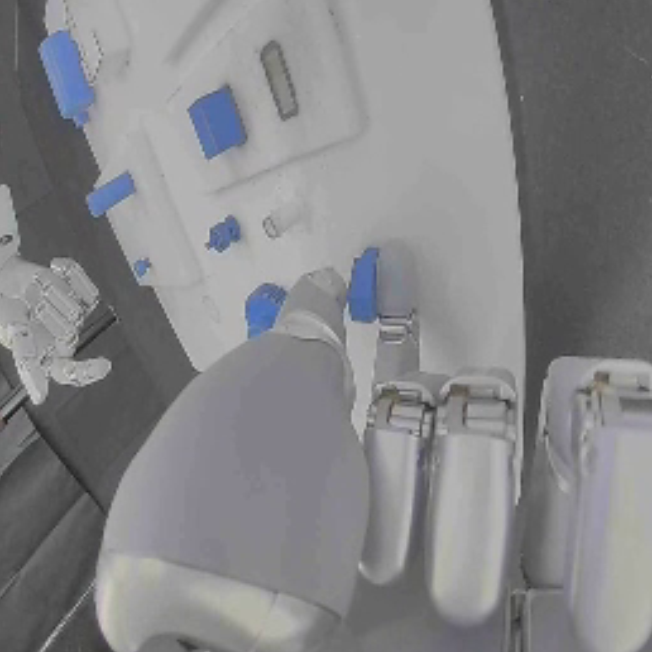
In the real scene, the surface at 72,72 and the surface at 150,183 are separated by 12.4 cm, point to point.
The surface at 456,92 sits 9.3 cm from the camera.
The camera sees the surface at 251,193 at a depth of 17.8 cm.
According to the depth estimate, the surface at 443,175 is 11.0 cm from the camera.
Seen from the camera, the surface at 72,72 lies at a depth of 21.4 cm.
